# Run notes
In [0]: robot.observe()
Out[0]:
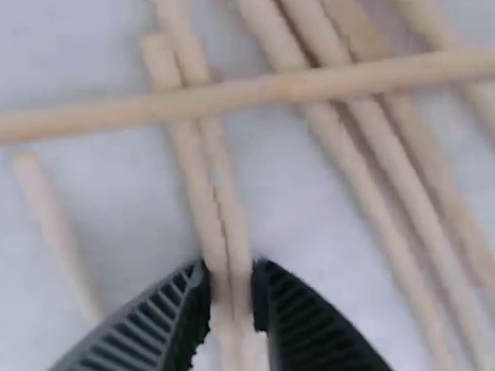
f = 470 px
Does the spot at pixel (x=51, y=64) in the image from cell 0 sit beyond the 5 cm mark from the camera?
Yep
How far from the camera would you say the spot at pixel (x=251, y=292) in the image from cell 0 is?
Approx. 12.6 cm
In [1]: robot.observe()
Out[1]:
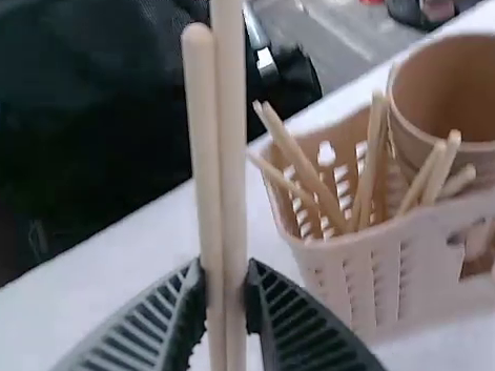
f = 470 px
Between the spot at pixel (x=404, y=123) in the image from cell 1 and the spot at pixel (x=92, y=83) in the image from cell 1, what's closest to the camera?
The spot at pixel (x=404, y=123) in the image from cell 1
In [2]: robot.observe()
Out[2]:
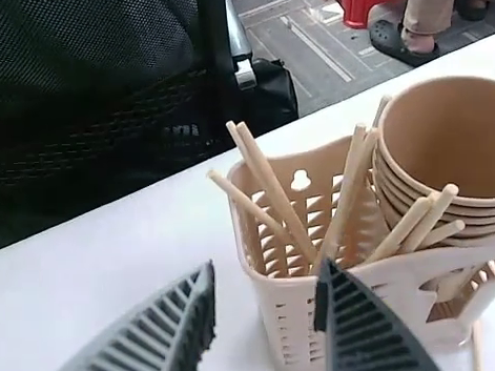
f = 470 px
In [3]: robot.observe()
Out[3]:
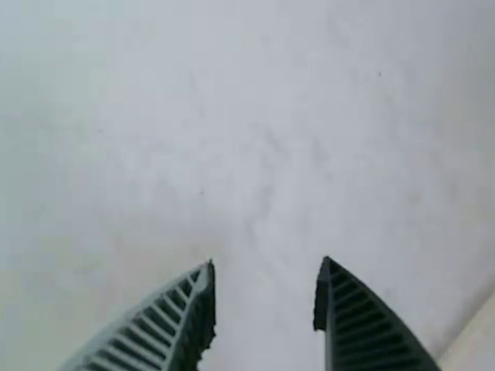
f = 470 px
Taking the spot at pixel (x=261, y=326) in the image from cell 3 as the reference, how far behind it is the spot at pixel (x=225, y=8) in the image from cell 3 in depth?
Approx. 3.3 cm
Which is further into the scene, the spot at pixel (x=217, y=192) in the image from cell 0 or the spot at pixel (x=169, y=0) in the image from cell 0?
The spot at pixel (x=217, y=192) in the image from cell 0
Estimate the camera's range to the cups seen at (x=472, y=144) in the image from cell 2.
Approx. 24.7 cm
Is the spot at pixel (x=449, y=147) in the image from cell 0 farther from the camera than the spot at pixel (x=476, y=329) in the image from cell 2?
Nope
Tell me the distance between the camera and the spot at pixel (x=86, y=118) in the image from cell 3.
Approx. 20.8 cm
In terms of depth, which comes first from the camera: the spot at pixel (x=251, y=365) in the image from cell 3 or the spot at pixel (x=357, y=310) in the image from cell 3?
The spot at pixel (x=357, y=310) in the image from cell 3
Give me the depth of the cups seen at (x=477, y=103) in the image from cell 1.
Approx. 26.7 cm
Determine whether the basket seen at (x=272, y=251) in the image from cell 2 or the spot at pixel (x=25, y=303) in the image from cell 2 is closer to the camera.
The basket seen at (x=272, y=251) in the image from cell 2
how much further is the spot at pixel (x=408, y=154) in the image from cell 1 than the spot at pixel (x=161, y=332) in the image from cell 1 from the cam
Approx. 13.2 cm
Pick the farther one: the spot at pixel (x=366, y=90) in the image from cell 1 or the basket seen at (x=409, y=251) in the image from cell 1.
The spot at pixel (x=366, y=90) in the image from cell 1
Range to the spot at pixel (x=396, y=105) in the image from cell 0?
Approx. 11.1 cm
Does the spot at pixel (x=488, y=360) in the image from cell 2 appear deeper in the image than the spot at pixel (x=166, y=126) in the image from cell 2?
Nope
